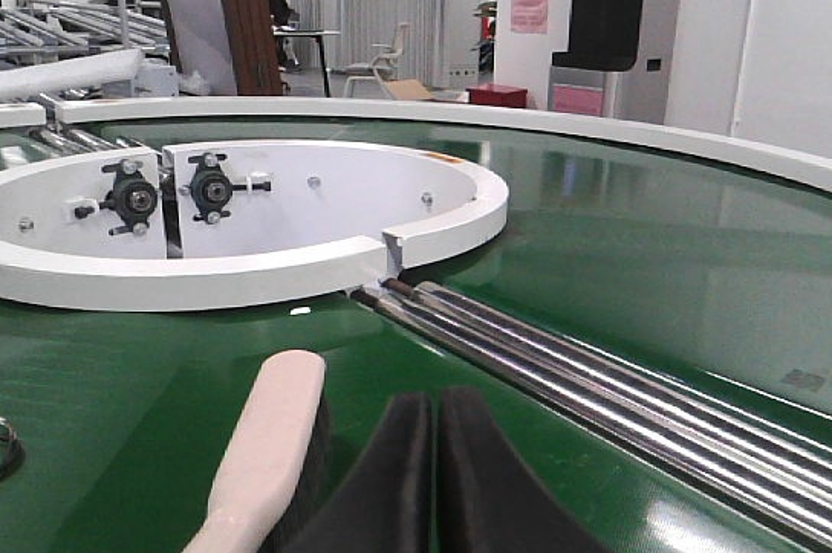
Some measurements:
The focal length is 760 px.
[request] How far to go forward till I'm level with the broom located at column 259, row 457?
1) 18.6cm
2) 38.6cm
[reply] 1) 18.6cm
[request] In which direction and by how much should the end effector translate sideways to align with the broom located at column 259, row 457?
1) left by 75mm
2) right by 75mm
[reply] 1) left by 75mm
